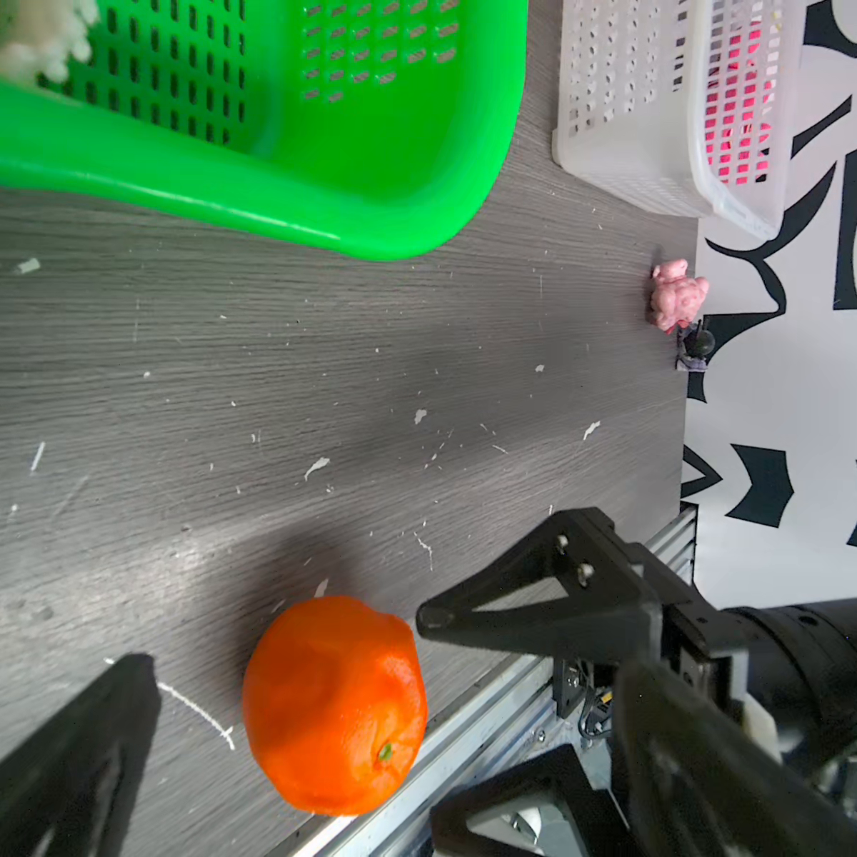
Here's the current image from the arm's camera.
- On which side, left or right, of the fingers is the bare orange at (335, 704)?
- left
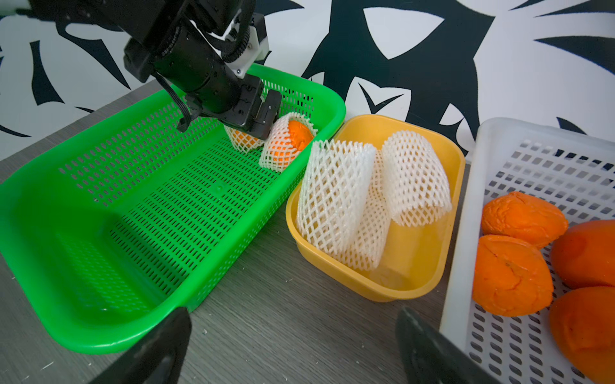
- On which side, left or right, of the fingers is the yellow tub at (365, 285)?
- right
